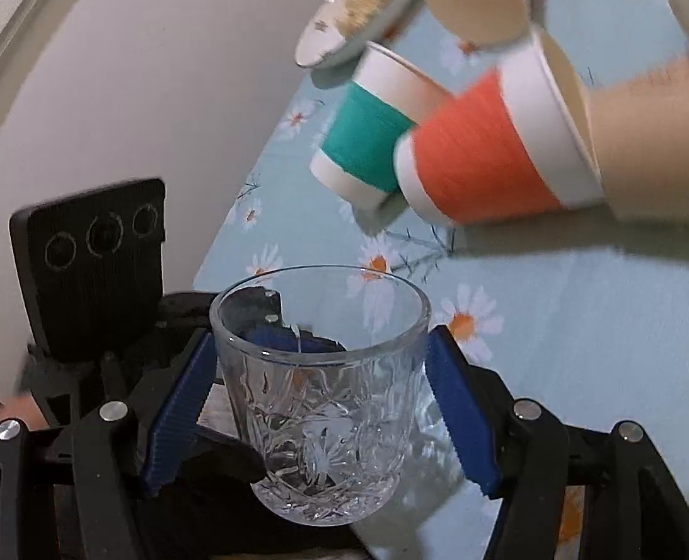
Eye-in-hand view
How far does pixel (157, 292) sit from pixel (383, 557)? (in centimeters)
About 19.4 cm apart.
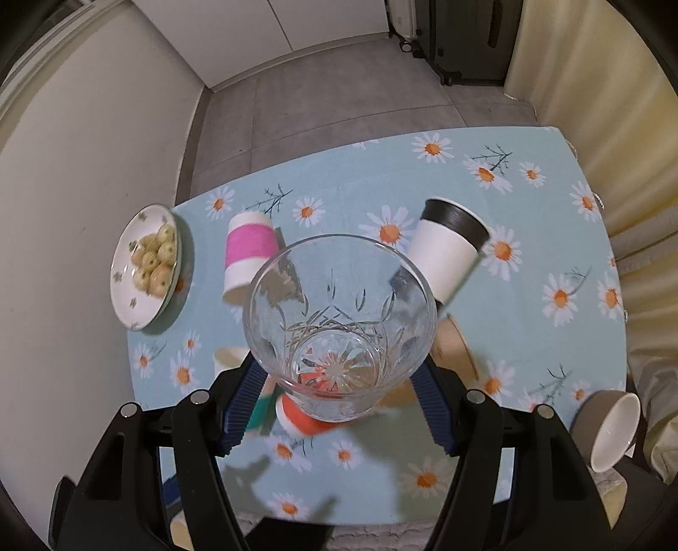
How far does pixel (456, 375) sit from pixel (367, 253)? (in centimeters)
About 6.2 cm apart.
